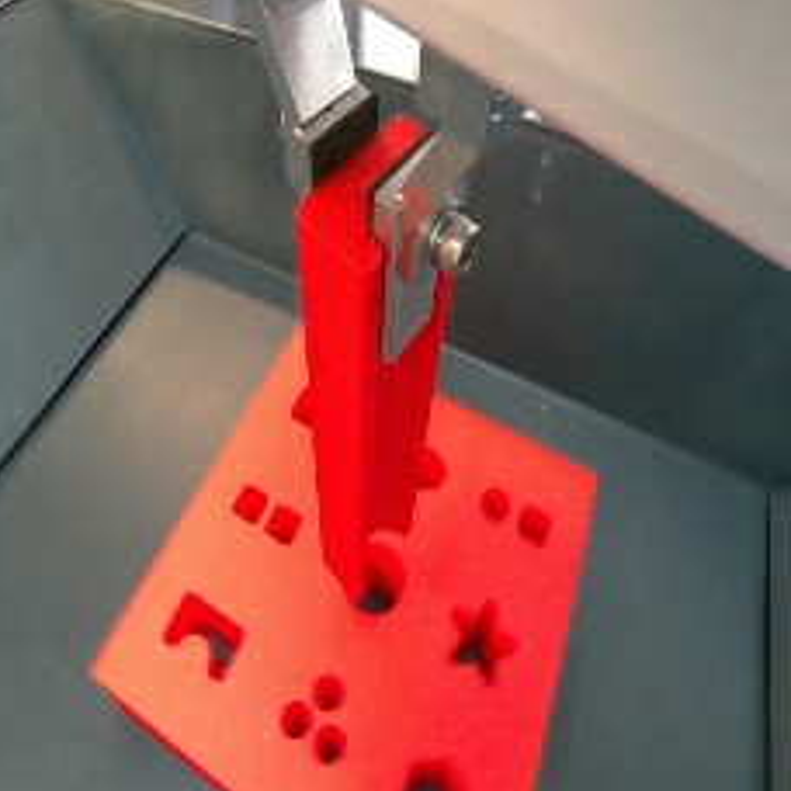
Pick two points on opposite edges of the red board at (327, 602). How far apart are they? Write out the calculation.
Real size ≈ 22.6 cm
Opposite edges: (178, 528), (545, 711)
Apparent size = sqrt((545 - 178)^2 + (711 - 528)^2) = 410 px
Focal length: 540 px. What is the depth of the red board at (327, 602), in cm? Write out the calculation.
Distance = focal length * real size / apparent size = 540 * 22.6 / 410 = 29.8 cm
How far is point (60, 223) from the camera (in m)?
0.471
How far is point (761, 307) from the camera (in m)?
0.358
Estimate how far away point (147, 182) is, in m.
0.529
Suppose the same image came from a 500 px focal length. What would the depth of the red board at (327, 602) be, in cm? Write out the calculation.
Distance = focal length * real size / apparent size = 500 * 22.6 / 410 = 27.6 cm
